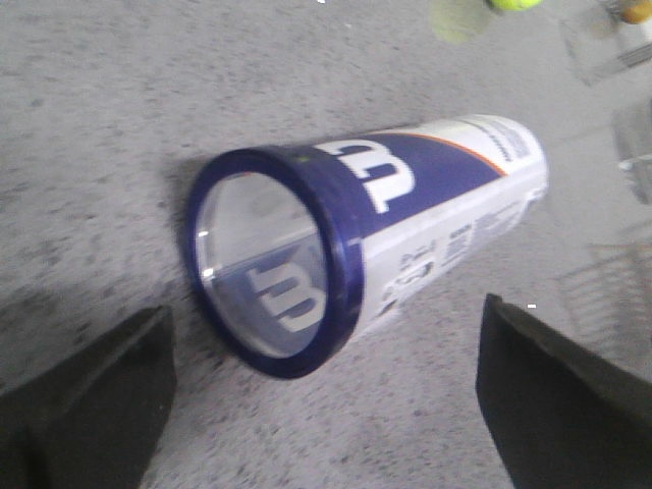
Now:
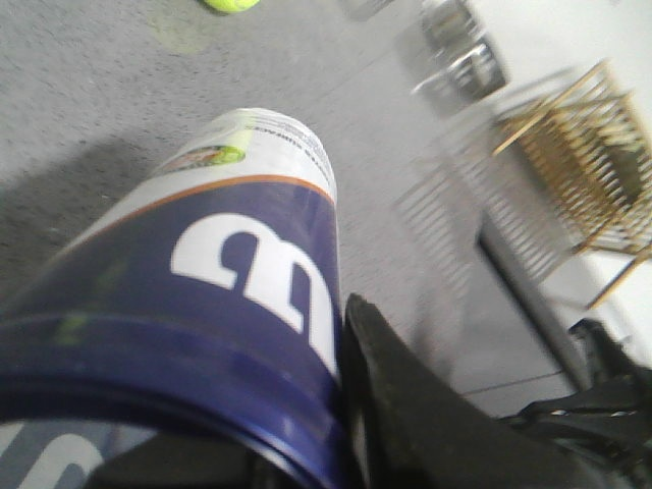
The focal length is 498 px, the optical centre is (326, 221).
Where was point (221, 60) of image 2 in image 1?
[485, 44]
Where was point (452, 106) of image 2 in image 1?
out of view
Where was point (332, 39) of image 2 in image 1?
[567, 74]
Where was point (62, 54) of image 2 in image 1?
out of view
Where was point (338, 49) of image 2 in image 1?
[570, 84]
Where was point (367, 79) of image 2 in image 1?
[589, 120]
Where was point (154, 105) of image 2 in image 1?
[437, 49]
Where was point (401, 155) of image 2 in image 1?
[610, 197]
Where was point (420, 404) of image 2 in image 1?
on the gripper
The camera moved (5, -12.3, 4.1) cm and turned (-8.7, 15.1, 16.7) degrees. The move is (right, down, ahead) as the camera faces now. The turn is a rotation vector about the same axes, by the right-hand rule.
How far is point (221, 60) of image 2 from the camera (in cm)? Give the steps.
In image 1: (485, 44)
Lens distortion: small
Corrected for the turn = (485, 44) rotated by (8.7, -15.1, -16.7) degrees = (287, -60)
Shift in y = -60 - 60 = -120 px
Pixels from centre = -60 - 221 = -281 px
Depth = (focal length * move down - pixels from centre * move ahead) / shift = (498 * (-12.3) - (-281) * 4.1) / (-120) = (-6125.4 - (-1152.1)) / (-120) = -4973.3 / (-120) = 41.4 cm
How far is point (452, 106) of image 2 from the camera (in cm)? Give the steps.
In image 1: out of view, so can't triangulate
Depth by eye: about 98.0 cm
